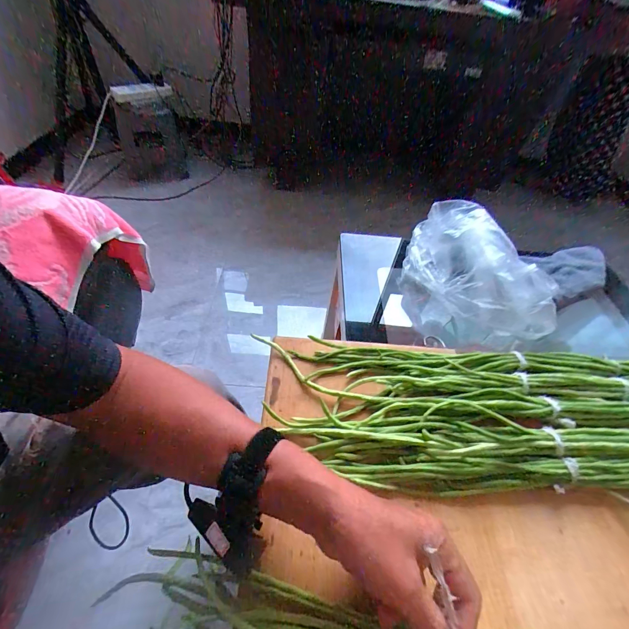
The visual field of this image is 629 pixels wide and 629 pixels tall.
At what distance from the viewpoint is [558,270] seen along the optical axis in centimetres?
59.3

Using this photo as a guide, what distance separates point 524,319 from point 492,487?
0.268 m

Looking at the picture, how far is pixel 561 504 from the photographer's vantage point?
0.351 m

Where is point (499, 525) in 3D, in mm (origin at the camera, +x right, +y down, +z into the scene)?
(195, 222, 333)

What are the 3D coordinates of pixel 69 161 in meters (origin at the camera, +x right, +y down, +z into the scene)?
(-1.007, -0.628, 1.302)

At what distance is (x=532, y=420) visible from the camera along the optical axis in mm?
389

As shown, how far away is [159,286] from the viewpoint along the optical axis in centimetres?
112.5

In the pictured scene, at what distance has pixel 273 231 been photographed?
132.9 centimetres

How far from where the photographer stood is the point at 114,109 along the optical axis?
1.231 meters

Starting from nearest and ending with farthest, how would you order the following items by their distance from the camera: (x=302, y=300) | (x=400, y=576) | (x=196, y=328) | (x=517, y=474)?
(x=400, y=576)
(x=517, y=474)
(x=196, y=328)
(x=302, y=300)

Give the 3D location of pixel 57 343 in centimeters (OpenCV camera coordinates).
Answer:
(-20.1, 2.3, 24.8)

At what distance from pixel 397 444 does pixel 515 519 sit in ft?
0.458

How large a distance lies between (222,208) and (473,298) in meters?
1.163

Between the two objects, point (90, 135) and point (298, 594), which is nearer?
point (298, 594)

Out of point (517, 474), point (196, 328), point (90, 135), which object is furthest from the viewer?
point (90, 135)

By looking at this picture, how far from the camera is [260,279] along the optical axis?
46.00 inches

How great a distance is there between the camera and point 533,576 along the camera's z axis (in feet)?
1.012

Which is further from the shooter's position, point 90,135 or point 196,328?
point 90,135

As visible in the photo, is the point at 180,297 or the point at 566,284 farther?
the point at 180,297

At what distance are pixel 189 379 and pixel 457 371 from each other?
1.112 feet

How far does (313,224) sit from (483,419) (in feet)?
3.660

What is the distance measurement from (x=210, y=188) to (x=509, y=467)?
55.61 inches

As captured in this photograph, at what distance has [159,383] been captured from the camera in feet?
0.964
